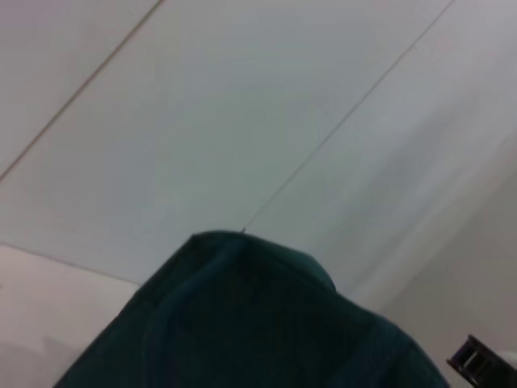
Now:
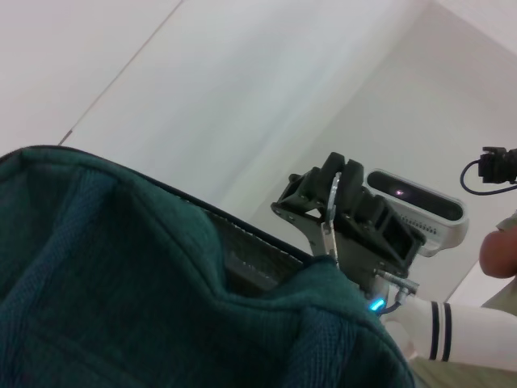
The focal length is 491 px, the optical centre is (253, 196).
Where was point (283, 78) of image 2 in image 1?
[425, 179]
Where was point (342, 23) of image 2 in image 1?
[487, 125]
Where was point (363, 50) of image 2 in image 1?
[510, 145]
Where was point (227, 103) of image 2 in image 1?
[371, 205]
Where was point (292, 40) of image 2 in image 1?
[435, 146]
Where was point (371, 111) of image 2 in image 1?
out of view
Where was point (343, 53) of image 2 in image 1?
[489, 151]
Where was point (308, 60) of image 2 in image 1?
[452, 160]
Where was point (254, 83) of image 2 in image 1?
[396, 186]
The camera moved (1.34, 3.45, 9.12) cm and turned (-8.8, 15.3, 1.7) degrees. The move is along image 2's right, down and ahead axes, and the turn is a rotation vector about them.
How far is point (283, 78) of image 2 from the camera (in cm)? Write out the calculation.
Match in image 1: (425, 179)
Lens distortion: small
Without the rotation = (425, 179) rotated by (8.8, -15.3, -1.7) degrees = (287, 102)
Disparity in y = 102 - 78 = 24 px
Pixels from centre = 102 - 196 = -94 px
Depth = (focal length · move down - pixels from centre · move ahead) / disparity = (491 · 3.45 - (-94) · 9.12) / 24 = (1693.95 - (-857.28)) / 24 = 2551.23 / 24 = 106.3 cm
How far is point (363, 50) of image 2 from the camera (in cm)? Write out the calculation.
Match in image 1: (510, 145)
Lens distortion: small
Without the rotation = (510, 145) rotated by (8.8, -15.3, -1.7) degrees = (362, 70)
Disparity in y = 70 - 50 = 20 px
Pixels from centre = 70 - 196 = -126 px
Depth = (focal length · move down - pixels from centre · move ahead) / disparity = (491 · 3.45 - (-126) · 9.12) / 20 = (1693.95 - (-1149.12)) / 20 = 2843.07 / 20 = 142.2 cm
